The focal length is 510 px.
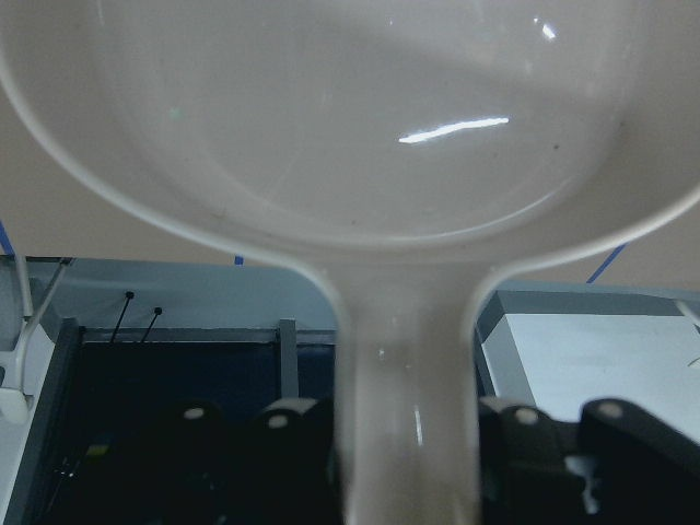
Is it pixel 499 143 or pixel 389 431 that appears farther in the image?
pixel 499 143

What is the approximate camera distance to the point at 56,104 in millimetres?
146

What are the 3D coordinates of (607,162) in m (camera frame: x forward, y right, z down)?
(0.175, 0.088, -0.034)

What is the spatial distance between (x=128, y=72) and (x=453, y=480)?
16.1 cm

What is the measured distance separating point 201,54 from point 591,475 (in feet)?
0.565

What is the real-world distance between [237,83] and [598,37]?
0.132m

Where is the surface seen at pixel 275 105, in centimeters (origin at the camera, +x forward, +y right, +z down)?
(18.4, -2.9, -5.7)

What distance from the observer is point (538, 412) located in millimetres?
105

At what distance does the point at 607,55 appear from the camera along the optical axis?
0.601 feet

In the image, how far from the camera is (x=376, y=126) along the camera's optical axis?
0.187 meters

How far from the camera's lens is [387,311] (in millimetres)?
117

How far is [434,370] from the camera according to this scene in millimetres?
110

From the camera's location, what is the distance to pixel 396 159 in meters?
0.186

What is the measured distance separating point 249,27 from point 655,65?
0.467 feet

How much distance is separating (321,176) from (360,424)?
0.338 ft

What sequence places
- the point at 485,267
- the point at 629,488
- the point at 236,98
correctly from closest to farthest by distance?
1. the point at 629,488
2. the point at 485,267
3. the point at 236,98

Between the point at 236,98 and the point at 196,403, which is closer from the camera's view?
the point at 196,403

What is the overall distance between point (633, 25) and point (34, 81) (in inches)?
7.70

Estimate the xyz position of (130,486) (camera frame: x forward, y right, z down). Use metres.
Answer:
(0.085, -0.038, 0.038)

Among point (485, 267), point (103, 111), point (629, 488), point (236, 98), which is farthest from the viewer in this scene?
point (236, 98)

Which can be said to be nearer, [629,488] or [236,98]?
[629,488]

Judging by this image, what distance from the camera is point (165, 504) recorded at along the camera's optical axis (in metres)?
0.087

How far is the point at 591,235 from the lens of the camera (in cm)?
14.1
